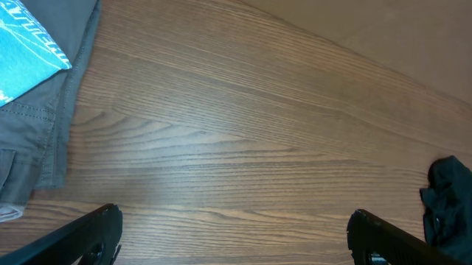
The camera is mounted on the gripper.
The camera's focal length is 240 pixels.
From the hand's current position, the grey trousers at pixel (37, 115) is to the left.
Only counting the approach direction, the grey trousers at pixel (37, 115) is forward of the fingertip plane by 15 cm.
